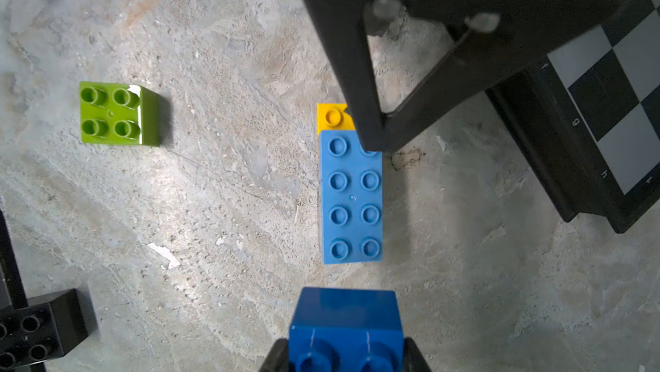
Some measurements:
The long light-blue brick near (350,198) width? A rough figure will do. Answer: ~3 centimeters
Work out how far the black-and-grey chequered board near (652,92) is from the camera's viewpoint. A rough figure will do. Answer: ~19 centimeters
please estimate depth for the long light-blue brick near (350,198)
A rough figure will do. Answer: ~14 centimeters
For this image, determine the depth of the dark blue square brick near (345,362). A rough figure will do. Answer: ~8 centimeters
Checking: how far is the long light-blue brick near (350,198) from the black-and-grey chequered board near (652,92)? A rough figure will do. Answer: ~22 centimeters
